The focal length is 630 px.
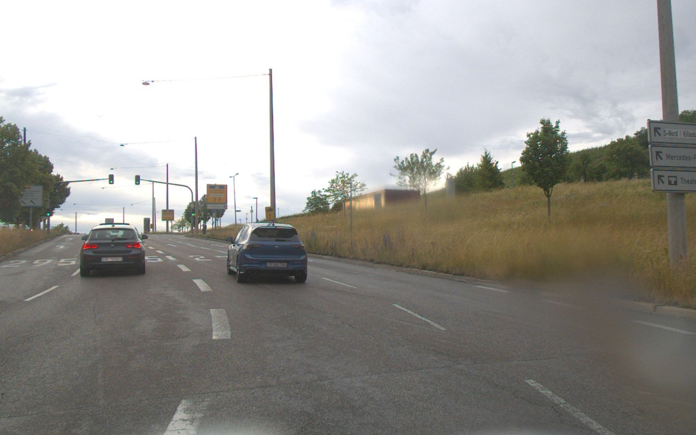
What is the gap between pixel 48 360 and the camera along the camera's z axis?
7363 mm

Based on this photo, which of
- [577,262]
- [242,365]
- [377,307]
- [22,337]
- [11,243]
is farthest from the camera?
[11,243]

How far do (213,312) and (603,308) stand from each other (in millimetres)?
7260

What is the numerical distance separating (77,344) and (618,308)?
30.8 ft

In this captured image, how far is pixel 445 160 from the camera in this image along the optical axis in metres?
42.8

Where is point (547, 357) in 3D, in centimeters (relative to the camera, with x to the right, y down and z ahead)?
(227, 152, 714)

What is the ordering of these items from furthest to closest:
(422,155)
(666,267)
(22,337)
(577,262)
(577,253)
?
1. (422,155)
2. (577,253)
3. (577,262)
4. (666,267)
5. (22,337)

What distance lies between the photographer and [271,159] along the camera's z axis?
148 ft

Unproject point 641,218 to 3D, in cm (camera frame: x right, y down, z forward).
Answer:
(1396, 5, 2967)

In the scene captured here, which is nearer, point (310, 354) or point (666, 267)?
point (310, 354)

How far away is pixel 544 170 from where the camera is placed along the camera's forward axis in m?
32.7

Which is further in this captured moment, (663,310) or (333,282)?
(333,282)

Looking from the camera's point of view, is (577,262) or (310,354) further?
(577,262)

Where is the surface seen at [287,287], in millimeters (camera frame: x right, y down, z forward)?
(-1384, 1530, 14552)

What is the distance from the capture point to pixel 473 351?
738 centimetres

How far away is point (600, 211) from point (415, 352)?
2863 cm

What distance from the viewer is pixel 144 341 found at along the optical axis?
8.17 meters

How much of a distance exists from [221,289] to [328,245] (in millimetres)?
15962

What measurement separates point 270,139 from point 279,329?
37.2m

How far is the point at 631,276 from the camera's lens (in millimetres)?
13152

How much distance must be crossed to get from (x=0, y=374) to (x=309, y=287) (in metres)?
8.56

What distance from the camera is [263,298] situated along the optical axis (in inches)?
487

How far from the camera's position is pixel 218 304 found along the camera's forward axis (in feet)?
38.1
